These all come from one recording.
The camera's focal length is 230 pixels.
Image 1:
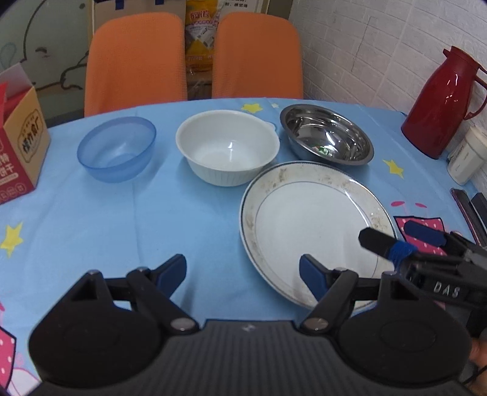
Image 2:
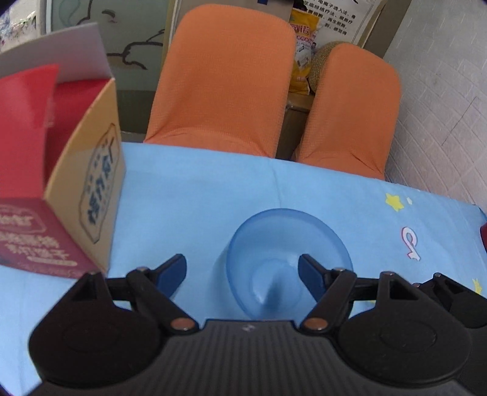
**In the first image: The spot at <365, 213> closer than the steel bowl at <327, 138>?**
Yes

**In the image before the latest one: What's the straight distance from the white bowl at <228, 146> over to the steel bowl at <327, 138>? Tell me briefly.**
Looks like 153 mm.

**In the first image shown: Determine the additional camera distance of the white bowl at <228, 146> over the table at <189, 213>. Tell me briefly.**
Around 64 mm, I think.

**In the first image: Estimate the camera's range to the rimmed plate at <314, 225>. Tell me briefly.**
About 243 mm from the camera.

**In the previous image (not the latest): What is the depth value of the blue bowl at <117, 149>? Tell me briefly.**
Around 263 mm.

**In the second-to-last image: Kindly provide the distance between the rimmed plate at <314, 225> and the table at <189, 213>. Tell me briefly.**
I get 134 mm.

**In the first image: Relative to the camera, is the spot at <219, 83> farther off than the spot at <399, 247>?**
Yes

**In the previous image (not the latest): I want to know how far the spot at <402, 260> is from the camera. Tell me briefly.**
The spot at <402, 260> sits about 123 mm away.

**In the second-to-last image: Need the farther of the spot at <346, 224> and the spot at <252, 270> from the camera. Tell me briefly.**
The spot at <346, 224> is the more distant one.

